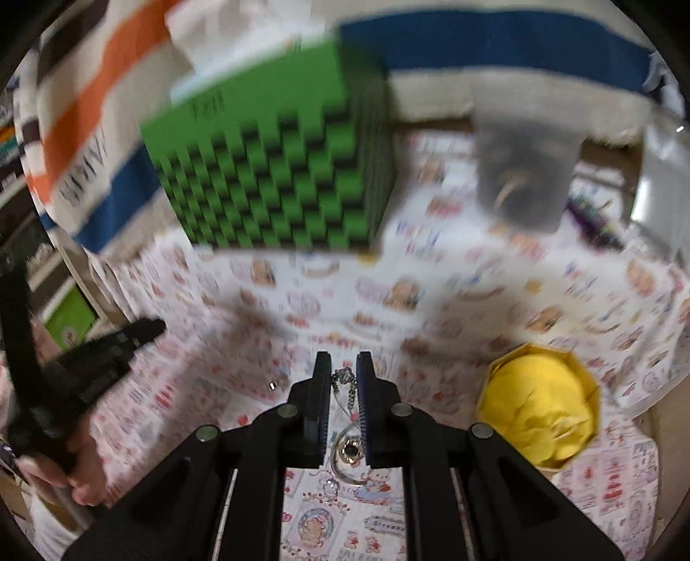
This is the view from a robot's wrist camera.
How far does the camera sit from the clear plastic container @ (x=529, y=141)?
approx. 11.5 cm
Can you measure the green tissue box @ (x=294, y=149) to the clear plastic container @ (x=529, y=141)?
approx. 14.6 cm
